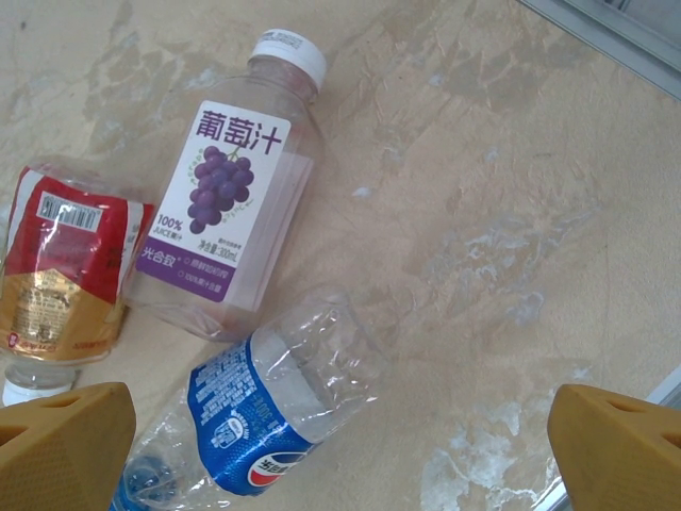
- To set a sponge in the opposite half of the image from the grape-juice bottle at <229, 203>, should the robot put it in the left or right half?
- Right
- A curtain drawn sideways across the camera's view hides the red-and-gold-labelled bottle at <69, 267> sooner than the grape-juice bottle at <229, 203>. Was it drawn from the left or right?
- Left
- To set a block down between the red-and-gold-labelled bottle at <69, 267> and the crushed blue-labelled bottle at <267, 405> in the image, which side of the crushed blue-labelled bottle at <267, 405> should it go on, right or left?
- Left
